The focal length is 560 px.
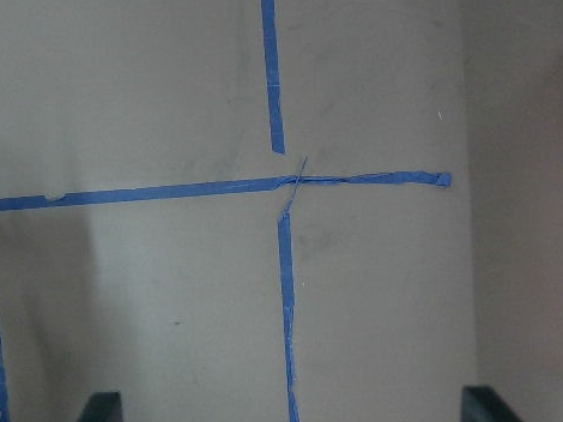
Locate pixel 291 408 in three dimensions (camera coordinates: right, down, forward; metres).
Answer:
(0.008, 0.164, 0.467)

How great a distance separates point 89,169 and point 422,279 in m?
0.282

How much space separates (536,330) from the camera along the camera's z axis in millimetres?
469

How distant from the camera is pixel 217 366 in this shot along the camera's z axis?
1.506ft

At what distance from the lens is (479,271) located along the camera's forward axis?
1.511 ft

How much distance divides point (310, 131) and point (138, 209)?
0.151 metres

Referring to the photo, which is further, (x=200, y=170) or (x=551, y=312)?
(x=551, y=312)

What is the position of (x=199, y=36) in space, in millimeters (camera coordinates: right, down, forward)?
(-63, -135, 425)

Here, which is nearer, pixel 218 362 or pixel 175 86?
pixel 175 86

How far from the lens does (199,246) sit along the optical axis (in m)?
0.446

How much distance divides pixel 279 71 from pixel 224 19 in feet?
0.190

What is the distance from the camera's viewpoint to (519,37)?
43.9 cm

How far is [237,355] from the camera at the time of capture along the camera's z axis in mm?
459

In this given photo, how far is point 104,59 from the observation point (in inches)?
16.67

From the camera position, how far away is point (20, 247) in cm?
43.9

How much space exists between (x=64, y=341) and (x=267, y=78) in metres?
0.270

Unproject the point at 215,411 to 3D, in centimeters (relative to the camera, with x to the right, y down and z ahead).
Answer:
(-5.5, 16.7, 46.4)

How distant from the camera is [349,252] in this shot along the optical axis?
45.3 cm

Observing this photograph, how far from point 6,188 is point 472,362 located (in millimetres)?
404

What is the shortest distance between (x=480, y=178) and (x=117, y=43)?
30.4 centimetres

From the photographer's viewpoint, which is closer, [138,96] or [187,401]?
[138,96]
